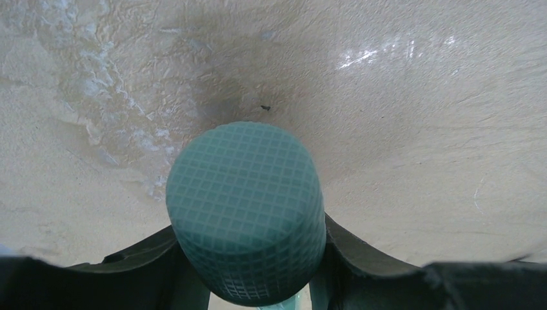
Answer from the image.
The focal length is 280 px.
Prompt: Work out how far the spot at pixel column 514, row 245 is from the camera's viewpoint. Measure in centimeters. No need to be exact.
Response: 20 cm.

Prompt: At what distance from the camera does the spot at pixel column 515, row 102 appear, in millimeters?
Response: The camera is 121 mm from the spot at pixel column 515, row 102.

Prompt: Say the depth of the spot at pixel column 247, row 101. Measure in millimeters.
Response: The spot at pixel column 247, row 101 sits about 118 mm away.

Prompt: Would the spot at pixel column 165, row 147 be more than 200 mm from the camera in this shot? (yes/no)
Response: No.

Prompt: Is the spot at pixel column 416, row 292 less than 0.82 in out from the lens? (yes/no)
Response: No.

